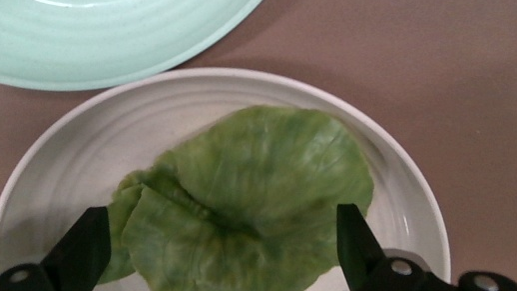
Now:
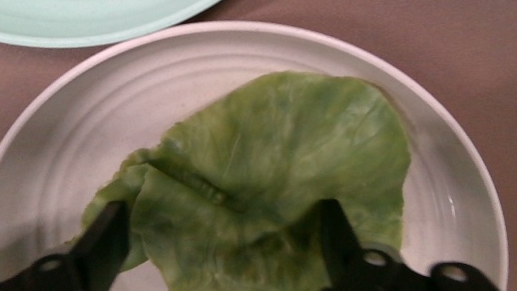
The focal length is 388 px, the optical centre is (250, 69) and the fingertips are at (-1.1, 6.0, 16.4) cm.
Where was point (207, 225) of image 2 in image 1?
[193, 237]
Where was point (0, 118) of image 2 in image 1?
[11, 143]
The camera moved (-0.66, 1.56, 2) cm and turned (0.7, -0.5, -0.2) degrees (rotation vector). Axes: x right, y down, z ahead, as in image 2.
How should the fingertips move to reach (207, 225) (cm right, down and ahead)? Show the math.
Same point in image 1: (193, 237)
Lens distortion: small, but there's too little parallax to triangulate reliably
Depth by eye ≈ 13.8 cm
Right of the camera = (x − centre x) × depth ÷ focal length = (207 − 250) × 13.8 ÷ 388 = -1.5 cm
Down from the camera = (y − centre y) × depth ÷ focal length = (225 − 69) × 13.8 ÷ 388 = 5.5 cm
Offset = (right, down, depth) − fingertips = (-1.5, 5.5, 13.8) − (-1.1, 6.0, 16.4) = (-0.4, -0.5, -2.6) cm
Would the fingertips close on that exact spot? maybe
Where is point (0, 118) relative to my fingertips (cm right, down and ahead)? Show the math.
Same point in image 1: (11, 143)
Lens distortion: small
With the camera's turn undone = (11, 143) rotated by (-0.7, 0.5, 0.2) degrees = (15, 147)
Parallax in y = 147 − 118 = 29 px
Pixels from centre = 147 − 69 = 78 px
Depth = (focal length × move down − pixels from centre × move ahead) ÷ parallax = (388 × 1.56 − 78 × 2) ÷ 29 = (605.28 − 156) ÷ 29 = 449.28 ÷ 29 = 15.5 cm
Right of the camera = (x − centre x) × depth ÷ focal length = (0 − 250) × 15.5 ÷ 388 = -10.0 cm
Down from the camera = (y − centre y) × depth ÷ focal length = (118 − 69) × 15.5 ÷ 388 = 2.0 cm
Offset = (right, down, depth) − fingertips = (-10.0, 2.0, 15.5) − (-1.1, 6.0, 16.4) = (-8.9, -4.0, -0.9) cm
Would the fingertips close on that exact spot? no
